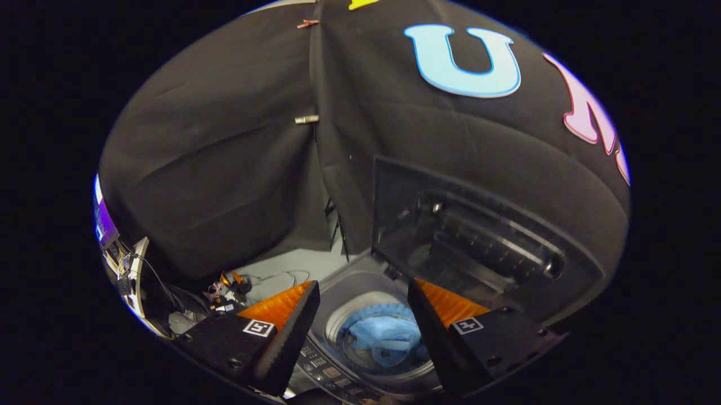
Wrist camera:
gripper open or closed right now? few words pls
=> Open
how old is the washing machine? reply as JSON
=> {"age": null, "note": "can't tell the machine's age from a photo"}
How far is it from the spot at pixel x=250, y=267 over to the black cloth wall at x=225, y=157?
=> About 95.2 cm.
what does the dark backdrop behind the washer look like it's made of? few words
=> Black fabric
